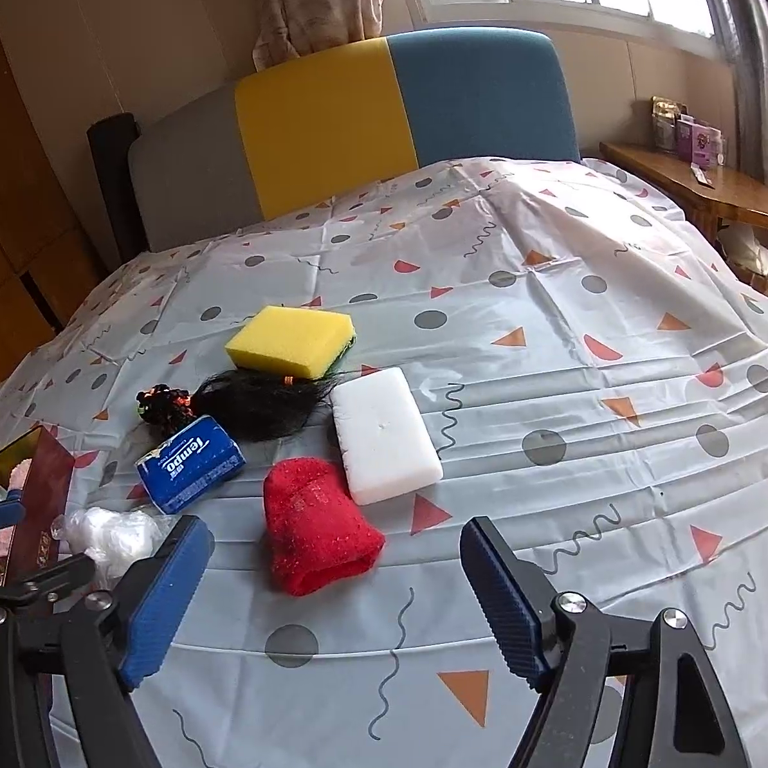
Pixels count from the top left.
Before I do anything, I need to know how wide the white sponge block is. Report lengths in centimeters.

I'd put it at 5.6 cm.

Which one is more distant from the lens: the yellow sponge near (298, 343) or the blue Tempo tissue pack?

The yellow sponge is further.

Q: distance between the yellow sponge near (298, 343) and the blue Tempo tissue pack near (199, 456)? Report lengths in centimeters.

Estimated: 12.8 cm.

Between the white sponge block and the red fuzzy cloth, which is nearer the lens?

Should be the red fuzzy cloth.

